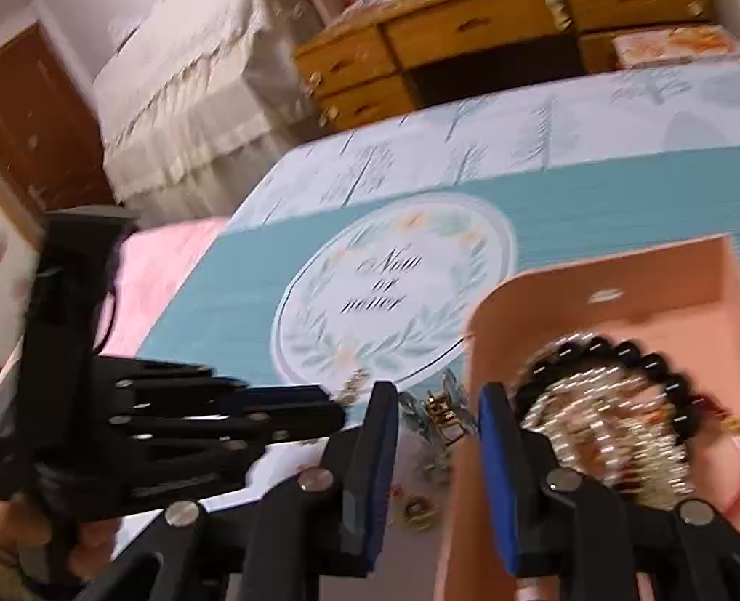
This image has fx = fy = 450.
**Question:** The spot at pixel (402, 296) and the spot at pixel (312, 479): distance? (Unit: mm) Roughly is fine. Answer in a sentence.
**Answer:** That's roughly 234 mm.

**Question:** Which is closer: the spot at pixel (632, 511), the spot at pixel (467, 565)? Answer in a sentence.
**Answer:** The spot at pixel (632, 511) sits closer.

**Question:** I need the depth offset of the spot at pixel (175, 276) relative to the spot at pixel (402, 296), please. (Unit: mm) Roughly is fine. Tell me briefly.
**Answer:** About 594 mm.

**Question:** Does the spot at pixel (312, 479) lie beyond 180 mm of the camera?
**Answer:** no

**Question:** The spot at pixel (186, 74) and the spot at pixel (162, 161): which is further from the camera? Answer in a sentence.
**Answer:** The spot at pixel (162, 161) is the farther one.

